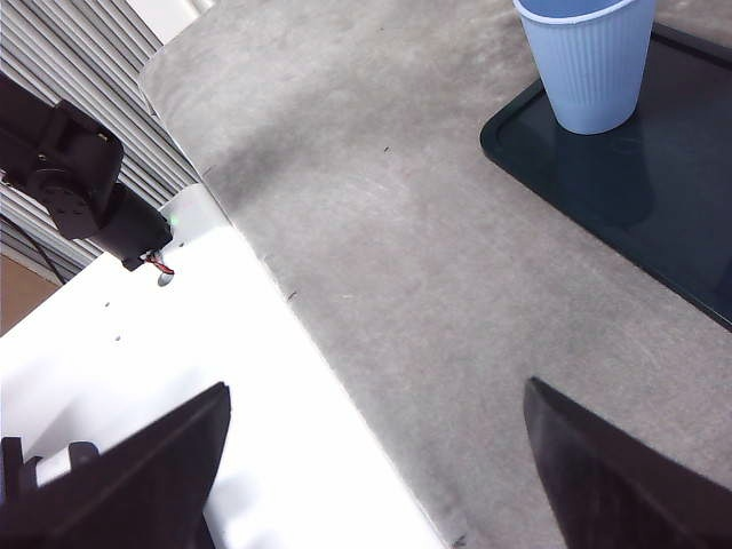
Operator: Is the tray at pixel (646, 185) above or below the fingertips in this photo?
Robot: above
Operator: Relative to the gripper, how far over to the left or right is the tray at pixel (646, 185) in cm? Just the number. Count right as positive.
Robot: 17.5
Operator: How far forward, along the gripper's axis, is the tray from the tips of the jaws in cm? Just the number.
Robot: 22.8
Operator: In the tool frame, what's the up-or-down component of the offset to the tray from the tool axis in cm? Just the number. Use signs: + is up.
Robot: 0.3
